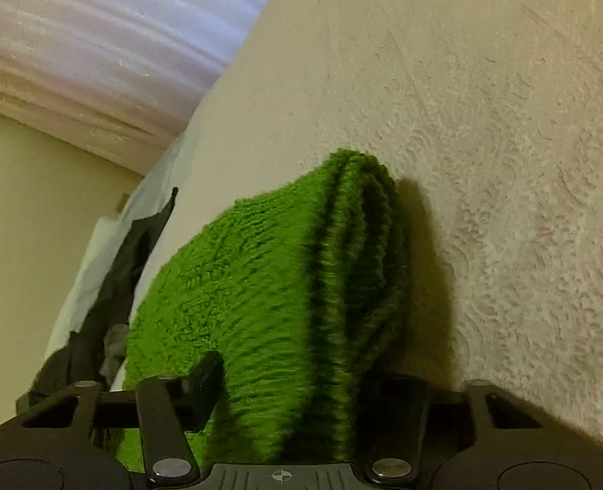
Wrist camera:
Pixel 8,37 or pixel 410,430, farther from camera?

The farther one is pixel 8,37.

What distance separates pixel 2,407 from the camera?

Approximately 43 inches.

By what amount is pixel 414,193 deeper than pixel 526,405?

Pixel 414,193 is 3 inches farther back.

closer to camera: pixel 66,93 or pixel 12,314?

Pixel 12,314 is nearer the lens.

how far is it pixel 410,430 to pixel 2,407

Roughly 68 inches in a straight line.

